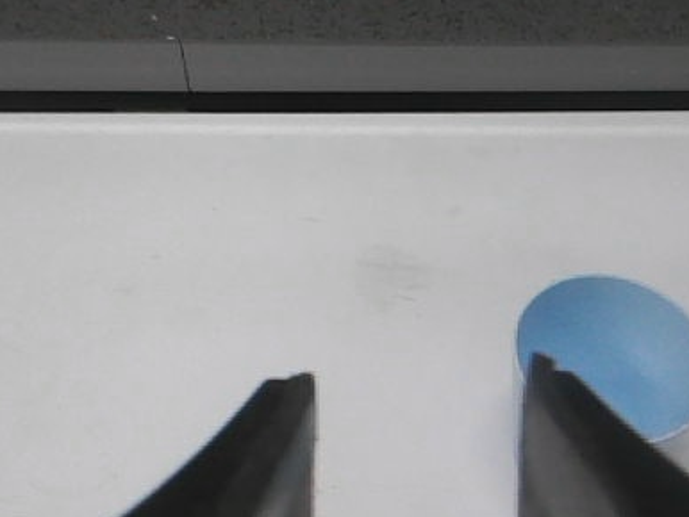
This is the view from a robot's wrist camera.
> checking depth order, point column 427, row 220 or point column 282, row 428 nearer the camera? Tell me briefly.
Should be point column 282, row 428.
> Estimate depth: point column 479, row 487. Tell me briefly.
15.0 inches, roughly.
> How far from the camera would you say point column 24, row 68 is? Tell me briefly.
It's 20.8 inches away.
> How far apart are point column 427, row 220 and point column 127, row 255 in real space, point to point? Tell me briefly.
They're about 6.3 inches apart.
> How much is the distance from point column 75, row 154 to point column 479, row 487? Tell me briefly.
The distance is about 11.9 inches.
